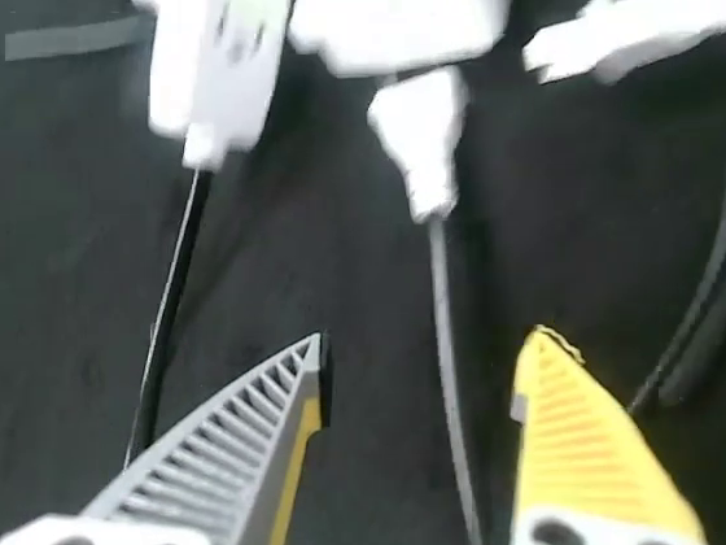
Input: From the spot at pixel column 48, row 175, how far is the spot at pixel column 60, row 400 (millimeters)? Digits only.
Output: 84
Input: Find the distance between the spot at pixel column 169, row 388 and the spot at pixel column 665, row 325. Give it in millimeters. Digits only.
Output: 139
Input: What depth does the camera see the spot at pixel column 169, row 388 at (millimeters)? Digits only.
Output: 183
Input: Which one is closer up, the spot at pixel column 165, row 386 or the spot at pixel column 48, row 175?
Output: spot at pixel column 165, row 386
